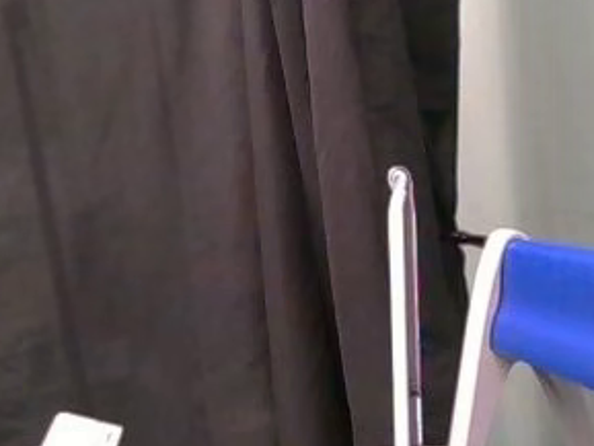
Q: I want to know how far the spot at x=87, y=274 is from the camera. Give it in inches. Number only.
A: 46.3
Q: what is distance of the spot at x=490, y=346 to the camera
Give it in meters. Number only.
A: 0.500
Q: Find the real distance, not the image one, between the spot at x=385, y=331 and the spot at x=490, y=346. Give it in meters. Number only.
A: 0.408
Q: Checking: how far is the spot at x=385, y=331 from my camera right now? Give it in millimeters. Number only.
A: 905
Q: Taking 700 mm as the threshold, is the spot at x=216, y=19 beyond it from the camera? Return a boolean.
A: true
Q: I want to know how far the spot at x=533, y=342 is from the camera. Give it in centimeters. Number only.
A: 45.9
